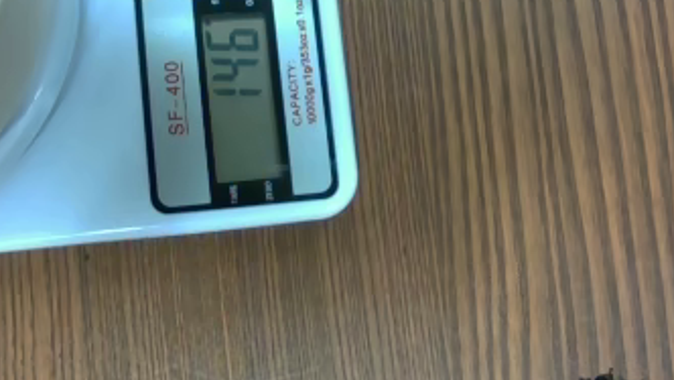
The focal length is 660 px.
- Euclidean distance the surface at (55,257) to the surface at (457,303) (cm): 13.1
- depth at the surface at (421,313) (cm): 21.7
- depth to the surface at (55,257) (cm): 20.9
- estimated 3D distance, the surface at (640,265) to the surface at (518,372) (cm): 5.4
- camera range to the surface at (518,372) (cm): 21.8
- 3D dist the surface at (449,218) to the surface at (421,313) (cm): 3.2
